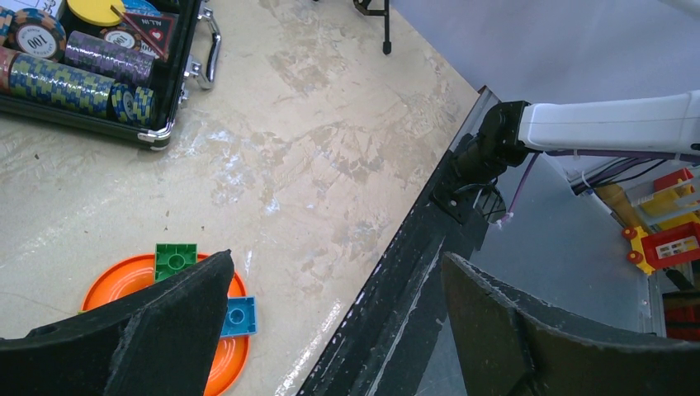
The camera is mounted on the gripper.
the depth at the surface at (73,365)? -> approx. 6.3 cm
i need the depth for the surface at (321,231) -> approx. 42.1 cm
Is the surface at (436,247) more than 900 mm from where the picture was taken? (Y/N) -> N
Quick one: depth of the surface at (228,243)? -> approx. 35.9 cm
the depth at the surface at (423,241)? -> approx. 49.2 cm
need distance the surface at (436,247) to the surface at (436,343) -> approx. 13.0 cm
